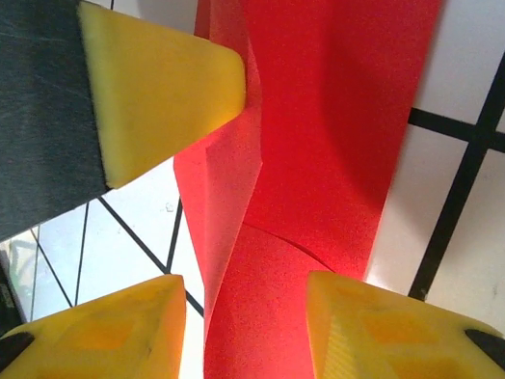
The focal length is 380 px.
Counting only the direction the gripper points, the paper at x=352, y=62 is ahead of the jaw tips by 35 millimeters.
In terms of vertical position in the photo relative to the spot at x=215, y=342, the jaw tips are further up.
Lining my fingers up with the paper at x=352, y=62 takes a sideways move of 29 millimeters right.
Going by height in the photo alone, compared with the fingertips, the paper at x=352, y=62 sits higher.
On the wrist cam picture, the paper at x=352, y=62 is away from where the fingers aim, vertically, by 48 millimeters up.
